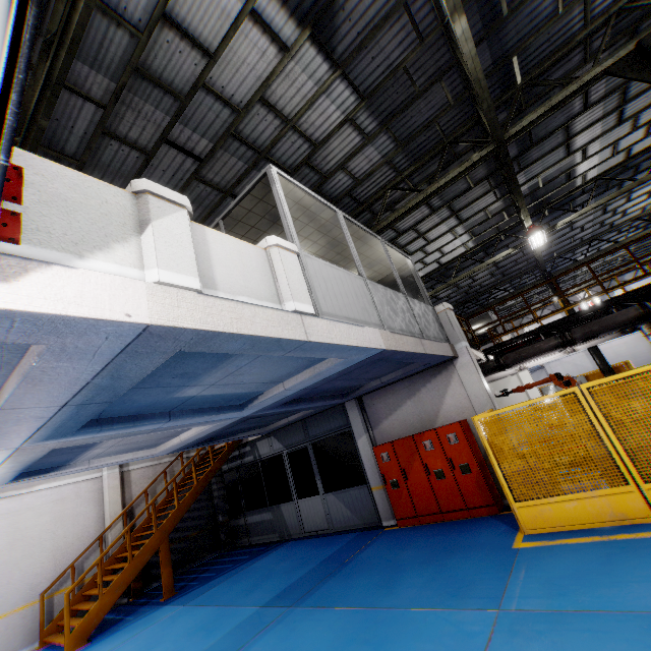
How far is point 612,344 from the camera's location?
2920 centimetres

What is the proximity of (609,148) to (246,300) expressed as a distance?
48.2 ft

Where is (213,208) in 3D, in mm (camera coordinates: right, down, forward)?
(-2976, -3110, 8617)

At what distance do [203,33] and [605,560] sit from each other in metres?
10.0

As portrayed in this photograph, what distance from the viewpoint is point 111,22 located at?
489 centimetres

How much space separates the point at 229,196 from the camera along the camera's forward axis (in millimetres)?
8531

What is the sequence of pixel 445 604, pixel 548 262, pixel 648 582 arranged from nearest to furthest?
pixel 648 582 → pixel 445 604 → pixel 548 262

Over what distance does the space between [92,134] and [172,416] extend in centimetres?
556

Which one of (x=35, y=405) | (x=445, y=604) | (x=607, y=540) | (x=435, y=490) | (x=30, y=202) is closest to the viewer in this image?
(x=30, y=202)

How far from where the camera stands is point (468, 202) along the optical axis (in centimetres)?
1202

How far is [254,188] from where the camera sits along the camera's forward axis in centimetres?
589

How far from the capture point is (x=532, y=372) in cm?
3284

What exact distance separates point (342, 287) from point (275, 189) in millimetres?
1966

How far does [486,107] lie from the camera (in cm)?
686

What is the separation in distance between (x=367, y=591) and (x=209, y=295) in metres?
6.14

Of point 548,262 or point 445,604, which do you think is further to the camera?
point 548,262

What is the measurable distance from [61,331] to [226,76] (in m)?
5.91

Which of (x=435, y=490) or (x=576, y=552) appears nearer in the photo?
(x=576, y=552)

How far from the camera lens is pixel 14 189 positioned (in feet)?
7.52

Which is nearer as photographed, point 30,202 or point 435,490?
point 30,202

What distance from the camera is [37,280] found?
6.93 ft

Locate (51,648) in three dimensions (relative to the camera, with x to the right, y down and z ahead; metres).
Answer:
(-7.03, 8.29, 8.35)

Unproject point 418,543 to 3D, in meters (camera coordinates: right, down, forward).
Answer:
(2.13, 5.00, 7.46)
